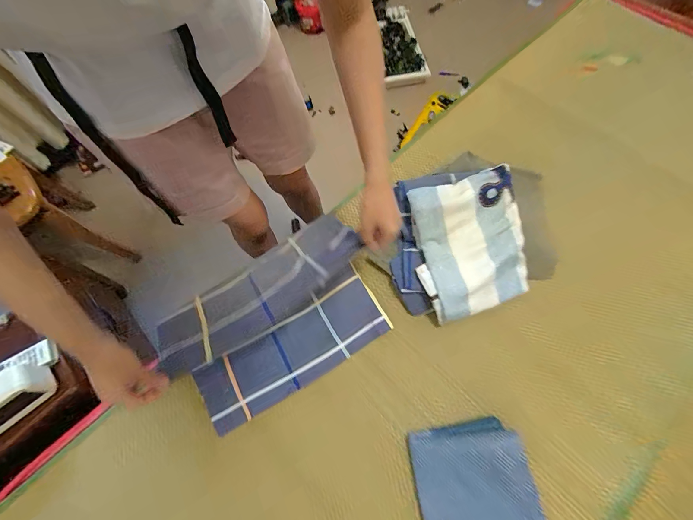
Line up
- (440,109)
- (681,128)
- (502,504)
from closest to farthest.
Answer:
(502,504)
(681,128)
(440,109)

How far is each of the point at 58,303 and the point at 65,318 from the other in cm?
2.1

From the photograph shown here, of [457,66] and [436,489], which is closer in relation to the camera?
[436,489]

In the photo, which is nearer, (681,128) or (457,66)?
(681,128)

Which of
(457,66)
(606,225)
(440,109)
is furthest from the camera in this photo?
(457,66)

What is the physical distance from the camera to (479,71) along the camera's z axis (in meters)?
1.76

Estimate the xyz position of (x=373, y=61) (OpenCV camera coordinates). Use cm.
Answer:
(3.4, -25.0, 39.5)

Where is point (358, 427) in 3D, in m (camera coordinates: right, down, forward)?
(0.022, 0.307, 0.572)

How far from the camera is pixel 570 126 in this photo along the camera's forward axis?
1.25m

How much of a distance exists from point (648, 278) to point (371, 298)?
0.87 m

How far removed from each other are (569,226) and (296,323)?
46.80 inches

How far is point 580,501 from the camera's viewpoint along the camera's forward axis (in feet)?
1.66

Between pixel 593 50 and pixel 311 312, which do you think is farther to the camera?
pixel 593 50

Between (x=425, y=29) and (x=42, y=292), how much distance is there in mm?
2134

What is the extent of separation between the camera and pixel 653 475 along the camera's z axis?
0.52m

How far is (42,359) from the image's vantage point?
0.55 meters

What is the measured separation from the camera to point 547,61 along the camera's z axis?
4.604 feet

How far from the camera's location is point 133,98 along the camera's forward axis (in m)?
0.40

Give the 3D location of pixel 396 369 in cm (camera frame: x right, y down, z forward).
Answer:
(9.8, 21.3, 60.9)

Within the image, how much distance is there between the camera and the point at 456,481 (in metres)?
0.51

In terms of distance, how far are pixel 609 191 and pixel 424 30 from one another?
1.38 meters

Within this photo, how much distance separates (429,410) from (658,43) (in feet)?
4.11

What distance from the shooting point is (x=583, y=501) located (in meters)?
0.51
